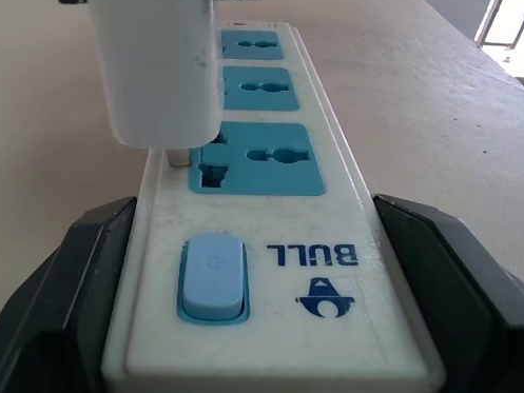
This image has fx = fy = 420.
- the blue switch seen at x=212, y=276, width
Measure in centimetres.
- 1.3 cm, roughly.
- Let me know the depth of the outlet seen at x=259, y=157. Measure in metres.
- It's about 0.115 m away.
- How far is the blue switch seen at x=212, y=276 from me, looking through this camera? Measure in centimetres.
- I'd say 7.6 cm.
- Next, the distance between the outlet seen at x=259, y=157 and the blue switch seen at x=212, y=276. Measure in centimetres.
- Around 4.7 cm.
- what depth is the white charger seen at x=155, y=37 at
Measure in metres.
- About 0.069 m from the camera.
